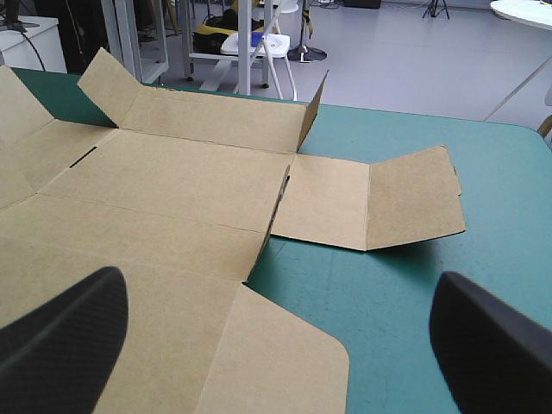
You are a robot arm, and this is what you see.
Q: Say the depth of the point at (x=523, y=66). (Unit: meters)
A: ~3.466 meters
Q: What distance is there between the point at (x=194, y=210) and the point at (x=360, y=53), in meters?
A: ~3.325 meters
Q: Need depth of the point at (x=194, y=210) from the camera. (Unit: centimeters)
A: ~48.0 centimeters
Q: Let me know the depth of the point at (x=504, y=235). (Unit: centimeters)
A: ~48.0 centimeters
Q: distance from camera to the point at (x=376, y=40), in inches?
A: ~152.4 inches
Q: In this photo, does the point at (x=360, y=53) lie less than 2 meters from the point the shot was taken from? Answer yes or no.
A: no
